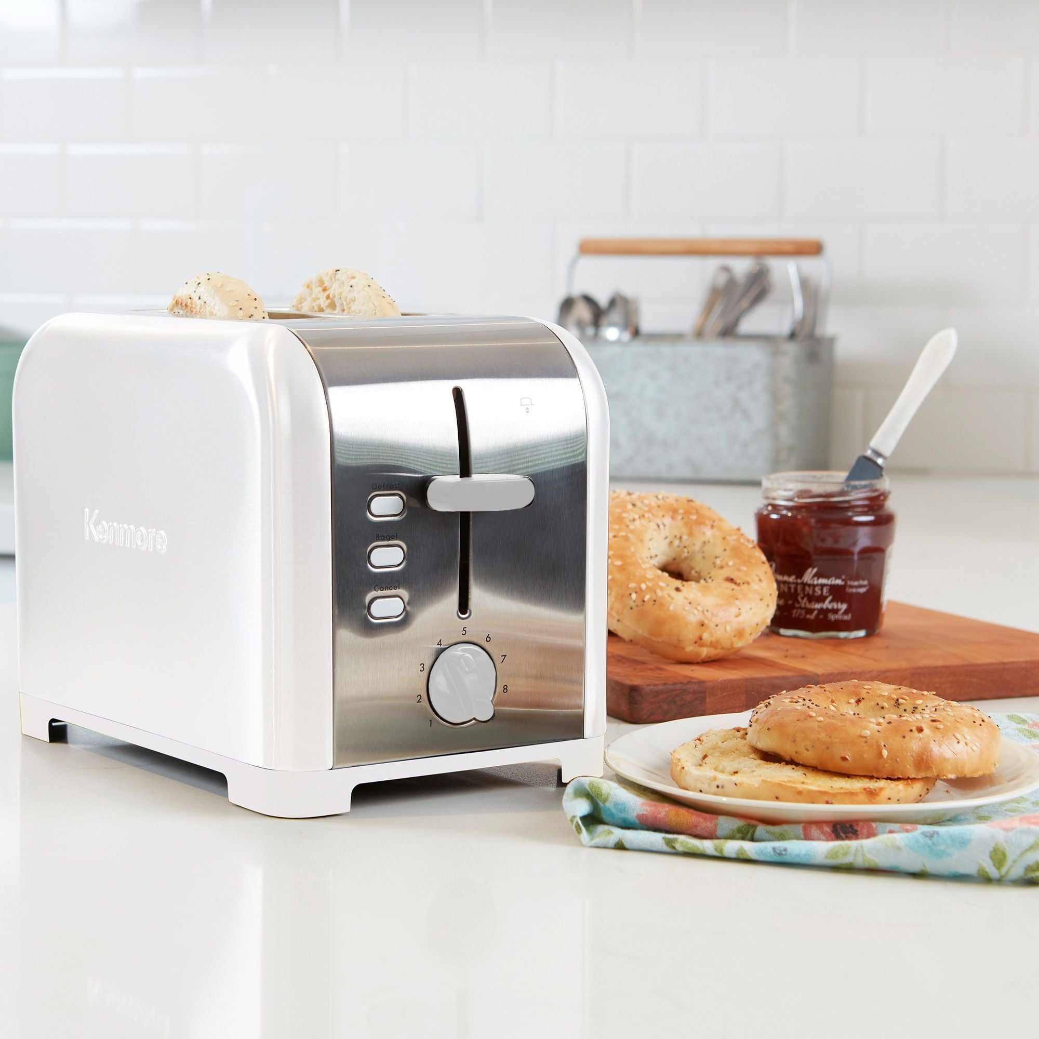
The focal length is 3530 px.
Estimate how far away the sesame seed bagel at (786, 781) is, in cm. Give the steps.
Opposite edges: (670, 753), (933, 786)
True size ≈ 11.0 cm
Size in the image = sqrt((933 - 670)^2 + (786 - 753)^2) = 265 px
Distance = focal length * true size / size in the image = 3530 * 11.0 / 265 = 146.5 cm
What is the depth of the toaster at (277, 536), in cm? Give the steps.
Opposite edges: (14, 565), (606, 565)
True size ≈ 25.0 cm
Size in the image = 606 - 14 = 592 px
Distance = focal length * true size / size in the image = 3530 * 25.0 / 592 = 149.1 cm
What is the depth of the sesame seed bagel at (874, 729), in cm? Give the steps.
Opposite edges: (751, 715), (1000, 743)
True size ≈ 10.5 cm
Size in the image = sqrt((1000 - 751)^2 + (743 - 715)^2) = 251 px
Distance = focal length * true size / size in the image = 3530 * 10.5 / 251 = 147.7 cm
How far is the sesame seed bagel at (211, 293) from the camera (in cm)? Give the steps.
Opposite edges: (168, 308), (267, 313)
True size ≈ 4.4 cm
Size in the image = sqrt((267 - 168)^2 + (313 - 308)^2) = 99 px
Distance = focal length * true size / size in the image = 3530 * 4.4 / 99 = 156.9 cm
